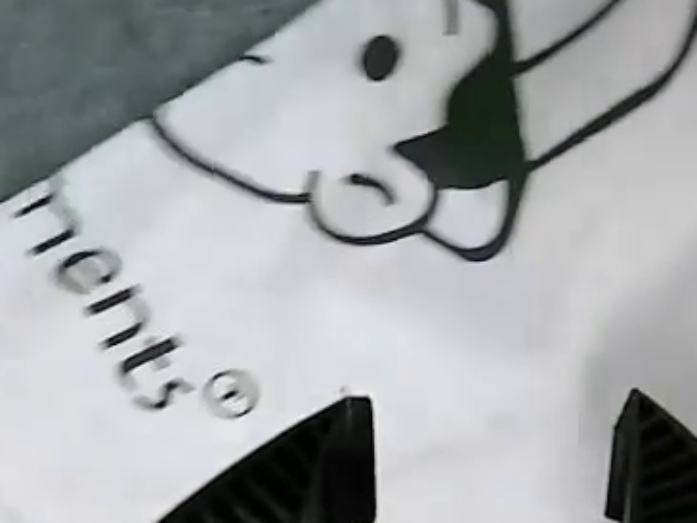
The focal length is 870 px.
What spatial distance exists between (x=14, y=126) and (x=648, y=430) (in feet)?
0.524

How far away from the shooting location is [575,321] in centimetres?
19.2

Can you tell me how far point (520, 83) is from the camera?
0.605 feet

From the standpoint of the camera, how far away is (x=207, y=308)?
0.207m

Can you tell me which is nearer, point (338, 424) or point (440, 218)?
point (338, 424)

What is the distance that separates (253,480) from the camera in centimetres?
11.1

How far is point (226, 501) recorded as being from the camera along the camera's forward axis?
10.7cm

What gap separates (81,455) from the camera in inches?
8.68

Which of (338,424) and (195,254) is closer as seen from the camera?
(338,424)

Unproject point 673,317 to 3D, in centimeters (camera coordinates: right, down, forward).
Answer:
(7.2, 1.2, 18.9)

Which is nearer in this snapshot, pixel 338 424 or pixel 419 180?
pixel 338 424

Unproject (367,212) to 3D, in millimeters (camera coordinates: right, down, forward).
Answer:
(4, -11, 196)

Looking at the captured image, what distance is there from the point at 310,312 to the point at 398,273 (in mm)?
23

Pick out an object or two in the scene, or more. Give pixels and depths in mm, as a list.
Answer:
- white shirt (392,313): 200 mm

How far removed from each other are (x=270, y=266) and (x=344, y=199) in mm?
24

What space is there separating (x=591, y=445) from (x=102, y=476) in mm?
121

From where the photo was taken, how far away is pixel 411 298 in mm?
198

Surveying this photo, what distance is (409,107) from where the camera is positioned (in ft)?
0.625
